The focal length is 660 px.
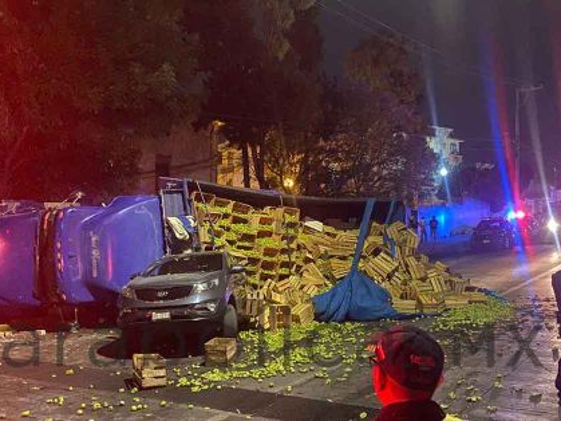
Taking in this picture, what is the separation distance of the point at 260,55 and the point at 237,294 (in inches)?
695

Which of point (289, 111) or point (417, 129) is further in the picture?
point (417, 129)

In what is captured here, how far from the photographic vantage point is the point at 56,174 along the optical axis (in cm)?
1872

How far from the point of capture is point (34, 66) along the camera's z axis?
15.6 m

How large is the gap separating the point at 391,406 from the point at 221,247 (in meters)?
12.6

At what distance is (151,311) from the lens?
34.0ft

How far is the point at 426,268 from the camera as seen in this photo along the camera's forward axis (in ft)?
51.6

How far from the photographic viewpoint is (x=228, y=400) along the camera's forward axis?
293 inches

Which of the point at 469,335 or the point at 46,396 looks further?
the point at 469,335

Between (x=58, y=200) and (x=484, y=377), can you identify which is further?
(x=58, y=200)

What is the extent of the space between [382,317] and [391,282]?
193cm

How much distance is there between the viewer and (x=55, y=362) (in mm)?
9830

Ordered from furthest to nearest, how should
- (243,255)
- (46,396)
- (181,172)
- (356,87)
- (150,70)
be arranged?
(356,87)
(181,172)
(150,70)
(243,255)
(46,396)

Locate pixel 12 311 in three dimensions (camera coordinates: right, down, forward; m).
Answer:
(-6.07, 2.29, 14.71)

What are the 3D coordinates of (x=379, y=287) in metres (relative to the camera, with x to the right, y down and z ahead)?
(2.00, 1.56, 13.53)

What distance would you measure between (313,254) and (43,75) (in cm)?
787

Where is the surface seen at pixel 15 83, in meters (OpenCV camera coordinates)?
(-6.41, -3.06, 15.69)

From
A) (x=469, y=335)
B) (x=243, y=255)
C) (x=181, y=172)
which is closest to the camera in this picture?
(x=469, y=335)

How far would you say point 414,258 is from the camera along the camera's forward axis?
626 inches

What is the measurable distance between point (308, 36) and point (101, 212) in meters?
22.4

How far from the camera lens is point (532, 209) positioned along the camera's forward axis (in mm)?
66813

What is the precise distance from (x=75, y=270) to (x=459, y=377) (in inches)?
309

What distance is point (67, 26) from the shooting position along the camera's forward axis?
16385 mm
